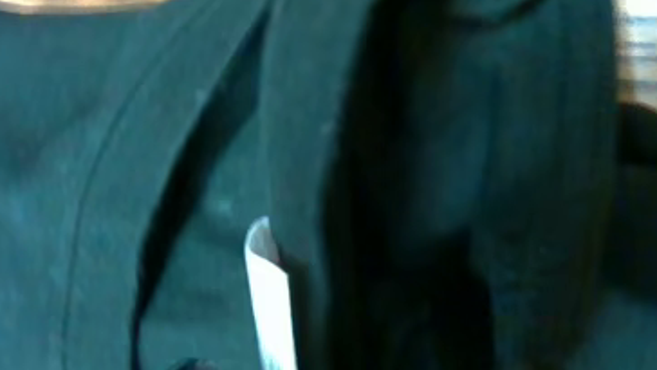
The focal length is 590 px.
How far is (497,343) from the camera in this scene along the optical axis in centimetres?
11.9

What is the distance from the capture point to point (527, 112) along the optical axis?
116 mm

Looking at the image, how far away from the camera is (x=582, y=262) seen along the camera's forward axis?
0.11m

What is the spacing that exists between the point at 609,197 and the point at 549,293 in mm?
22

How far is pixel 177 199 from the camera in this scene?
0.490 ft

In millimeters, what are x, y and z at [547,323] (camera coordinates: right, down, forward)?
(44, 28, 116)

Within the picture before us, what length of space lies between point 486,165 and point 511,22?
3.0 centimetres

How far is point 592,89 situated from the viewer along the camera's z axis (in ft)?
0.37

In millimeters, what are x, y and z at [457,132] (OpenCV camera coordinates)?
(27, -11, 122)

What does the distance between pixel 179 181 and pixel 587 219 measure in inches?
3.72

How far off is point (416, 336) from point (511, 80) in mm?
58

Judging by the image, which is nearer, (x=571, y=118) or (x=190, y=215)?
(x=571, y=118)

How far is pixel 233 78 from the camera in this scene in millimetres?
137

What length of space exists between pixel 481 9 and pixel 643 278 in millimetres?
62

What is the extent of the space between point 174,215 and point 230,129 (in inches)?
1.08

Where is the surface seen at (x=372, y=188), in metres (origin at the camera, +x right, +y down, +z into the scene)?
(0.010, 0.001, 0.126)

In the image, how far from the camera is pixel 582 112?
0.11 meters

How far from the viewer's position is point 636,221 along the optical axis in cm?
10.8

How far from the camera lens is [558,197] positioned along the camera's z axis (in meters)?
0.11

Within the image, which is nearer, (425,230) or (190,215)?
(425,230)
